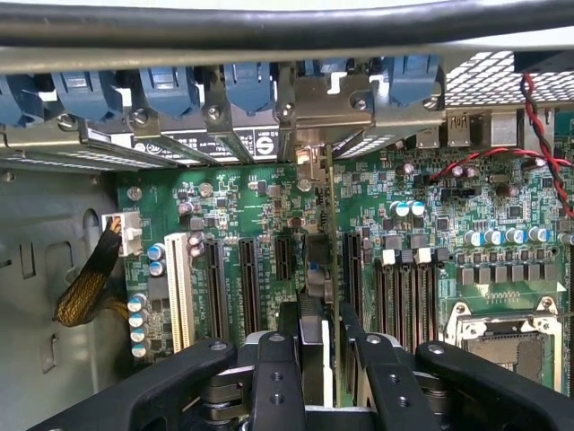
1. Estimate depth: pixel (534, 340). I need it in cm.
22.0
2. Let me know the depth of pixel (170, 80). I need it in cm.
8.3
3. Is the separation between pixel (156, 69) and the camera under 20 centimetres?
Yes
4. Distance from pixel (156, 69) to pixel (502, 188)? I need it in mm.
205
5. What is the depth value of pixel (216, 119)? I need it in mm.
98
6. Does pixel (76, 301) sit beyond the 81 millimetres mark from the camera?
Yes
